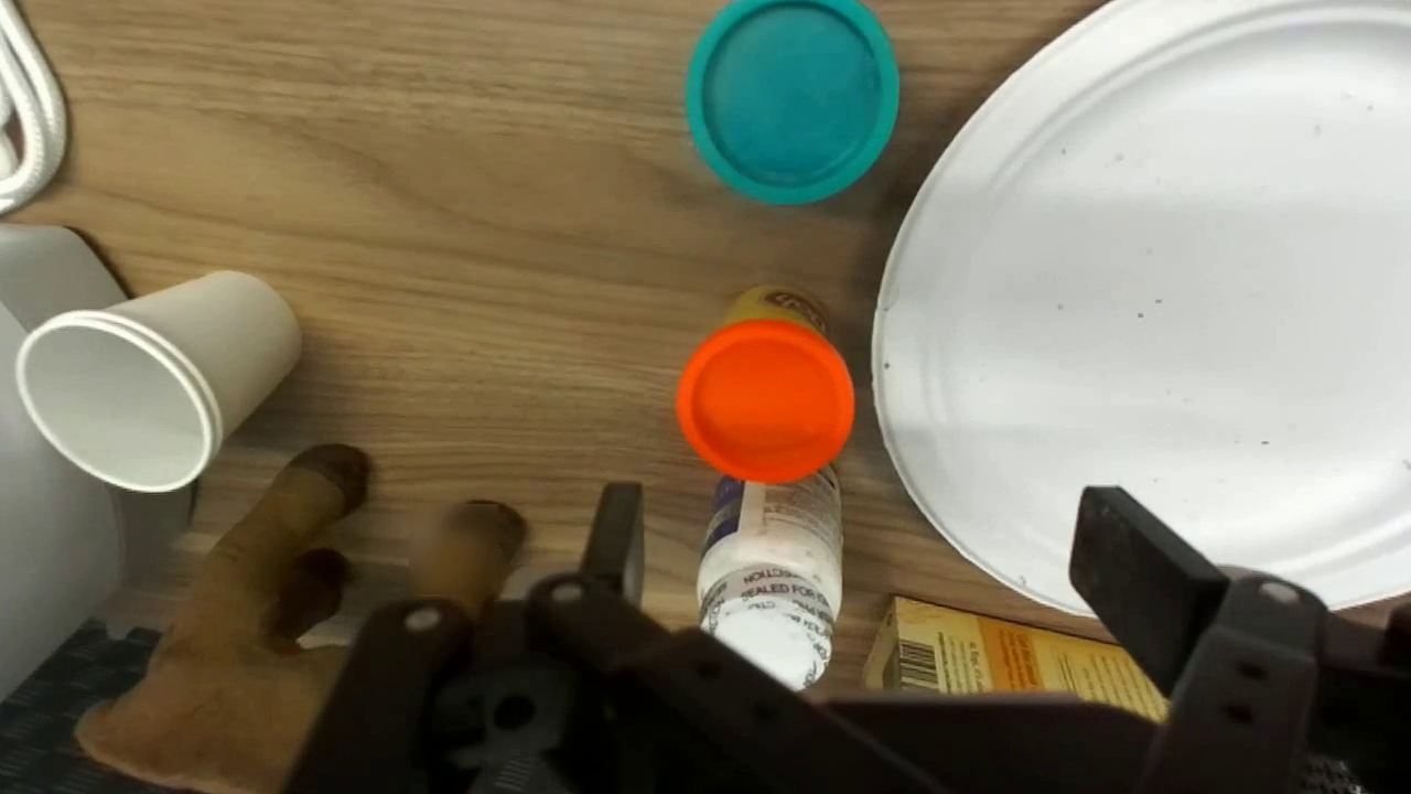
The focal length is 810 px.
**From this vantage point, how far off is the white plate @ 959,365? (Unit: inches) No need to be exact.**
11

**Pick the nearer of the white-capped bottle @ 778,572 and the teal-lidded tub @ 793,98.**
teal-lidded tub

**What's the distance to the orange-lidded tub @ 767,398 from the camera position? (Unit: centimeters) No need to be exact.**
23

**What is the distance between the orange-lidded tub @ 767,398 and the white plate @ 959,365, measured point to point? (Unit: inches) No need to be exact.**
3

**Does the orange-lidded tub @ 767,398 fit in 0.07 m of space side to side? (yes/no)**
Yes.

